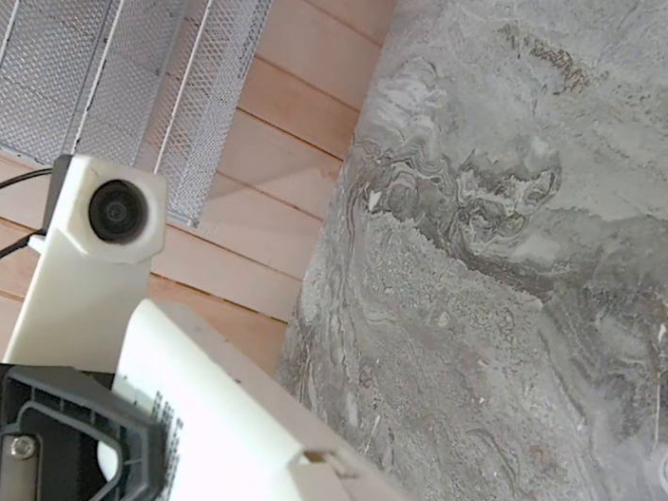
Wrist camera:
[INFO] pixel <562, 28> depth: 41 centimeters
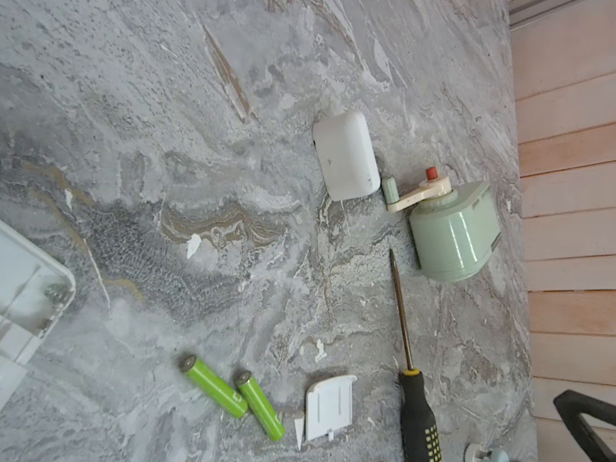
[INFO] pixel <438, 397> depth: 41 centimeters
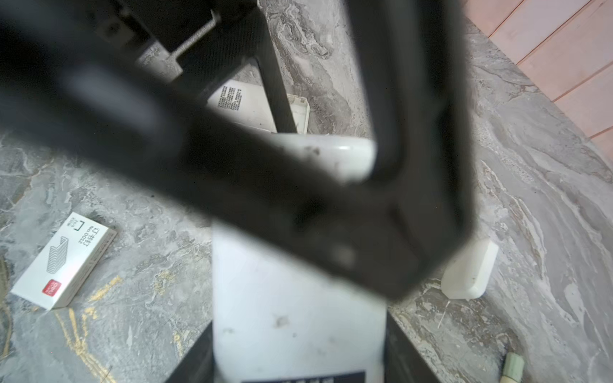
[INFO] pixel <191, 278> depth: 19 centimeters
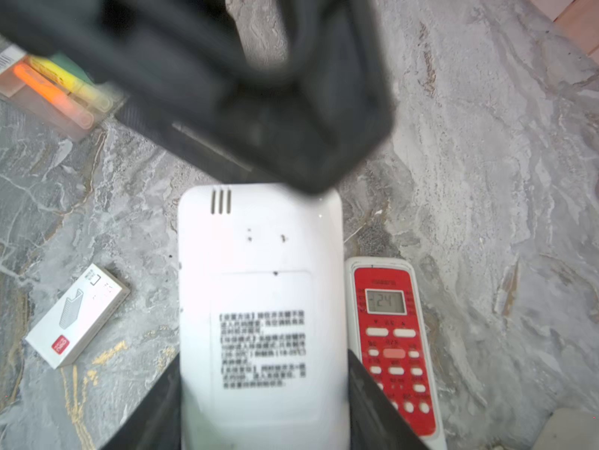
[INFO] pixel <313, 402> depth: 8 centimeters
